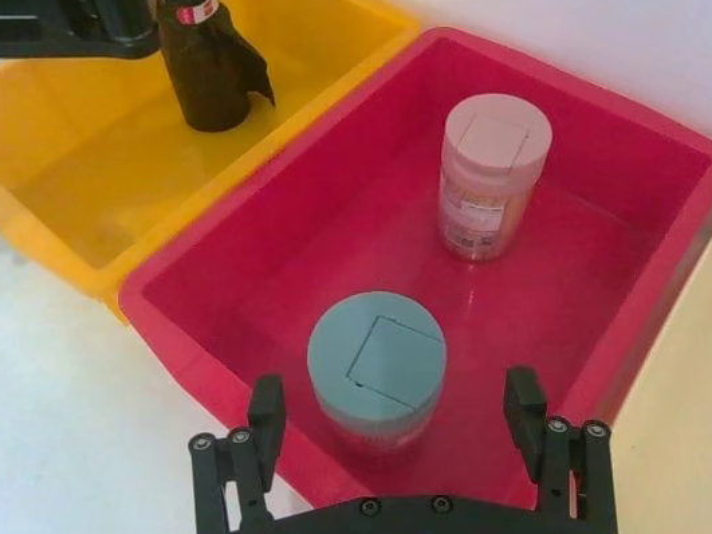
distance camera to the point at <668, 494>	23.4 centimetres
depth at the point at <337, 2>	33.7 centimetres
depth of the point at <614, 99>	27.2 centimetres
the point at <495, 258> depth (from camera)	29.7 centimetres
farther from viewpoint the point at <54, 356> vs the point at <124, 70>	The point at <124, 70>
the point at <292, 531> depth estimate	10.6 centimetres
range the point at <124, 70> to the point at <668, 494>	40.2 centimetres
